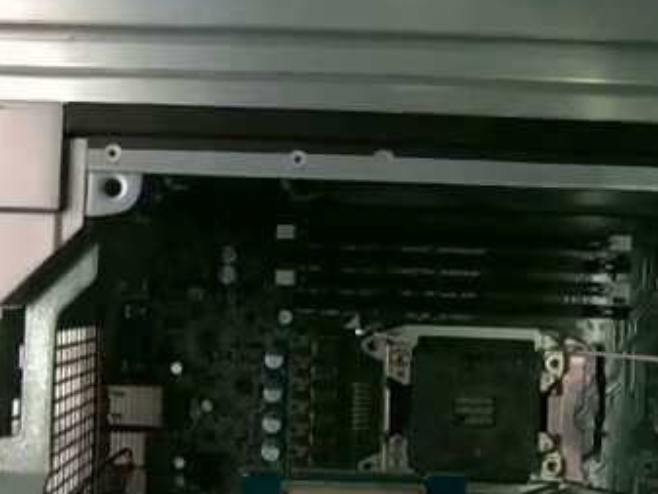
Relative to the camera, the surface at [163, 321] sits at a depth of 35 centimeters.
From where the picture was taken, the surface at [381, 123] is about 21 centimeters away.
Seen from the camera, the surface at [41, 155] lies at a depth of 21 centimeters.
